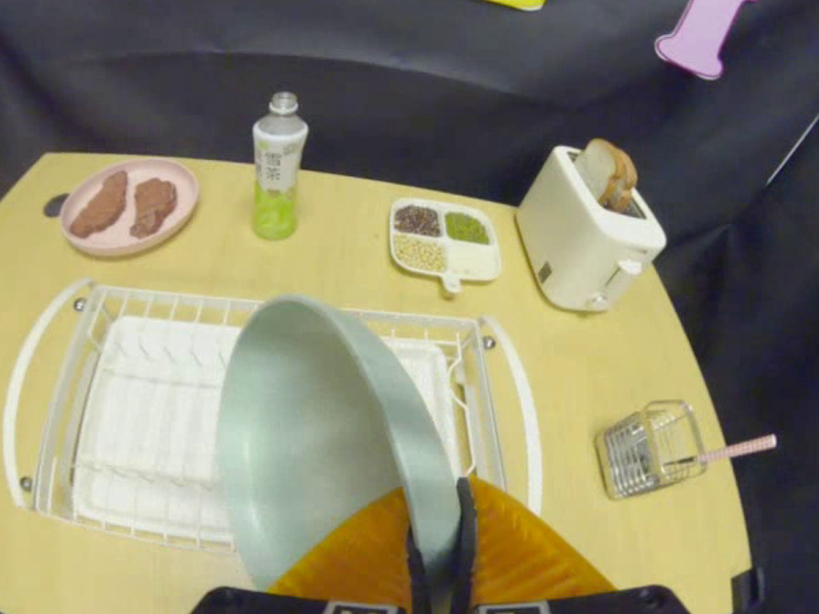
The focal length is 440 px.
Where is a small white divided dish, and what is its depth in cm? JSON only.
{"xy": [445, 241], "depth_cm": 62.4}
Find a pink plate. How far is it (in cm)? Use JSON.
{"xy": [129, 207], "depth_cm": 48.6}
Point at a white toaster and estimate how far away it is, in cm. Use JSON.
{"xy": [584, 234], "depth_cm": 52.7}
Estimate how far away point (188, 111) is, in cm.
57.6
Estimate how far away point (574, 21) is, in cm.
54.2
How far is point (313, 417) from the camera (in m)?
0.220
